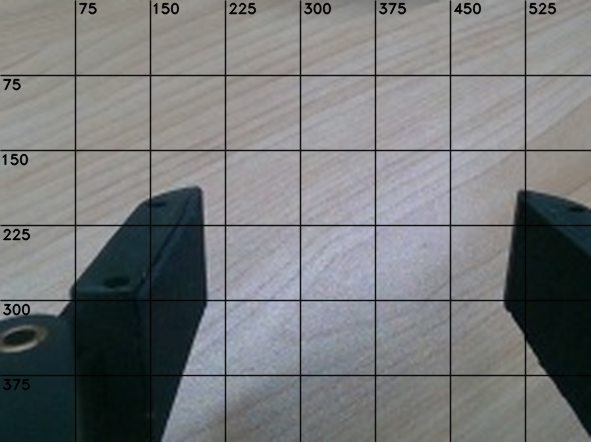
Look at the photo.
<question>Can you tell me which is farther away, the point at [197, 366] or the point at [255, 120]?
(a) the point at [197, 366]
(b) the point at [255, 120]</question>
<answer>(b) the point at [255, 120]</answer>
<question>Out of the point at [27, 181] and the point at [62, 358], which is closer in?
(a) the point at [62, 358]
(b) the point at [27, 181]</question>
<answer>(a) the point at [62, 358]</answer>
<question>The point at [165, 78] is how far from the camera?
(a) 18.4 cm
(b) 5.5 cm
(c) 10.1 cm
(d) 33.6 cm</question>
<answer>(a) 18.4 cm</answer>
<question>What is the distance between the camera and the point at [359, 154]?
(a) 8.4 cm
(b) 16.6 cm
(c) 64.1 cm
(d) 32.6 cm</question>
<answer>(b) 16.6 cm</answer>
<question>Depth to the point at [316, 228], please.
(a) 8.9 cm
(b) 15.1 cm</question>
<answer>(b) 15.1 cm</answer>
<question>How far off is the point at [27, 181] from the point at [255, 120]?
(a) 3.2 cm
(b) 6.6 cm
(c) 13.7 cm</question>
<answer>(b) 6.6 cm</answer>
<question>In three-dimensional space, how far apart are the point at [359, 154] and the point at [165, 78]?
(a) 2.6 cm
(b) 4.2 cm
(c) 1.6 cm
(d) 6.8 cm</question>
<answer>(d) 6.8 cm</answer>
